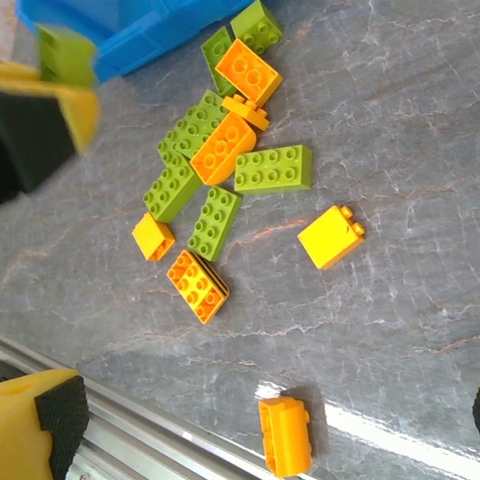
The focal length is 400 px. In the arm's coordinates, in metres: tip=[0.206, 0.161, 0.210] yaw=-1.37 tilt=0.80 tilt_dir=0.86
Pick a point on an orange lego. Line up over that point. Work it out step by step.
Orange lego: at (239, 66)
Spot straight below the gripper: (439, 330)
Offset right in the picture ≈ -0.142 m
Offset up in the picture ≈ 0.218 m
Picture right, in the arm's axes = (cos(yaw), sin(yaw)) = (cos(-1.37), sin(-1.37)) = (0.199, -0.980)
Picture up, in the arm's axes = (-sin(yaw), cos(yaw)) = (0.980, 0.199)
Move = offset right × picture right + offset up × picture up = -0.142 × (0.199, -0.980) + 0.218 × (0.980, 0.199) = (0.185, 0.183) m
Target = tip + move = (0.206, 0.161) + (0.185, 0.183) = (0.391, 0.344) m
Length of the move = √(0.185² + 0.183²) = 0.260 m
Lined up to begin with (within 0.02 m)? 0.260 ≥ 0.02, so no
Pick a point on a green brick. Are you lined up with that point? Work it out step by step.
Green brick: at (219, 211)
Spot straight below the gripper: (439, 330)
Offset right in the picture ≈ -0.179 m
Offset up in the picture ≈ 0.099 m
Picture right, in the arm's axes = (cos(yaw), sin(yaw)) = (cos(-1.37), sin(-1.37)) = (0.199, -0.980)
Picture up, in the arm's axes = (-sin(yaw), cos(yaw)) = (0.980, 0.199)
Move = offset right × picture right + offset up × picture up = -0.179 × (0.199, -0.980) + 0.099 × (0.980, 0.199) = (0.061, 0.195) m
Target = tip + move = (0.206, 0.161) + (0.061, 0.195) = (0.267, 0.356) m
Length of the move = √(0.061² + 0.195²) = 0.204 m
Lined up (within 0.02 m)? 0.204 ≥ 0.02, so no
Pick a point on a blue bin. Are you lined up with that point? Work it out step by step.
Blue bin: at (131, 30)
Spot straight below the gripper: (439, 330)
Offset right in the picture ≈ -0.250 m
Offset up in the picture ≈ 0.274 m
Picture right, in the arm's axes = (cos(yaw), sin(yaw)) = (cos(-1.37), sin(-1.37)) = (0.199, -0.980)
Picture up, in the arm's axes = (-sin(yaw), cos(yaw)) = (0.980, 0.199)
Move = offset right × picture right + offset up × picture up = -0.250 × (0.199, -0.980) + 0.274 × (0.980, 0.199) = (0.219, 0.300) m
Target = tip + move = (0.206, 0.161) + (0.219, 0.300) = (0.425, 0.461) m
Length of the move = √(0.219² + 0.300²) = 0.371 m
Lined up (within 0.02 m)? 0.371 ≥ 0.02, so no
